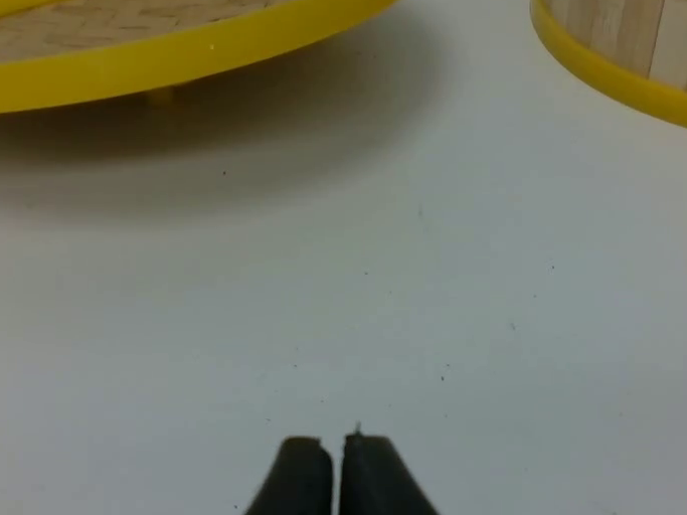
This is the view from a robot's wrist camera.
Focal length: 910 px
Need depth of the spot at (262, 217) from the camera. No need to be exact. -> Along the camera's viewing axis, the spot at (262, 217) is 371 mm out.
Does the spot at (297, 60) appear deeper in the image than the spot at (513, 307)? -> Yes
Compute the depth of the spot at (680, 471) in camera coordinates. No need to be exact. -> Relative to the camera, the spot at (680, 471) sits at a depth of 274 mm.
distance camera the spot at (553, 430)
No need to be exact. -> Along the camera's viewing axis, the spot at (553, 430) is 286 mm out.
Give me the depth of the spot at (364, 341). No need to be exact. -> From the viewpoint of this photo, the spot at (364, 341) is 316 mm away.
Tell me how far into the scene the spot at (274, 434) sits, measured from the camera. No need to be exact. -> The spot at (274, 434) is at a depth of 286 mm.
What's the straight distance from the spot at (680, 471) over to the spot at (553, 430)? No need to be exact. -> The 3D distance between the spot at (680, 471) and the spot at (553, 430) comes to 38 mm.
